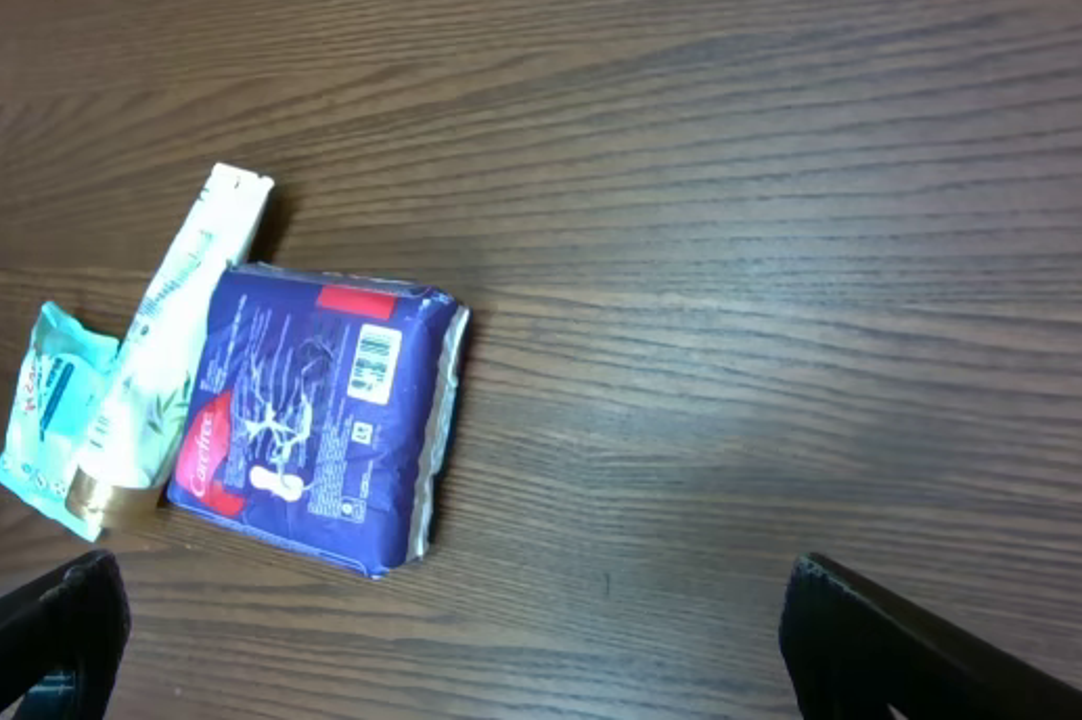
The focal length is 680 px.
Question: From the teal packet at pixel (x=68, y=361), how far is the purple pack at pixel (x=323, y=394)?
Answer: 0.202m.

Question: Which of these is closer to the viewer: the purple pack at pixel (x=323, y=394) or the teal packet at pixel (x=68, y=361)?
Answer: The purple pack.

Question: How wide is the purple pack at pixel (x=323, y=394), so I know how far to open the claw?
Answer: 0.125m.

